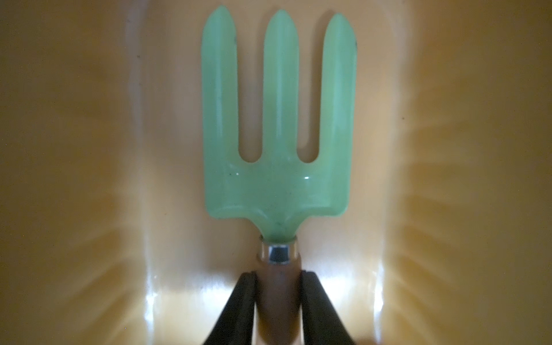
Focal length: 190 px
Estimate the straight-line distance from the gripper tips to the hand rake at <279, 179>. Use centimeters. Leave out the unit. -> 4.8
